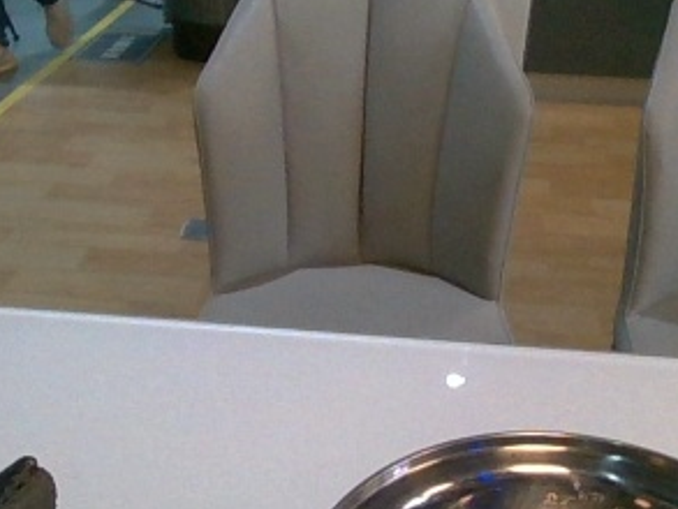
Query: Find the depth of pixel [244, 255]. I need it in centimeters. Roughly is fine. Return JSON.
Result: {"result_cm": 144}
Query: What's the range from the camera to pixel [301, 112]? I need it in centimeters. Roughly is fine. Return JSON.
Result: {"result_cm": 142}
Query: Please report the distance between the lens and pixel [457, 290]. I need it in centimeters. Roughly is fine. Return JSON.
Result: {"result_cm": 144}
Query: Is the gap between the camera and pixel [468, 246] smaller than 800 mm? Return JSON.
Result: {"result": false}
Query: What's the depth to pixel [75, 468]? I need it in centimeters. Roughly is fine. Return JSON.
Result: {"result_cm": 65}
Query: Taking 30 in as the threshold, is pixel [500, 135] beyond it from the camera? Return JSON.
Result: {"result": true}
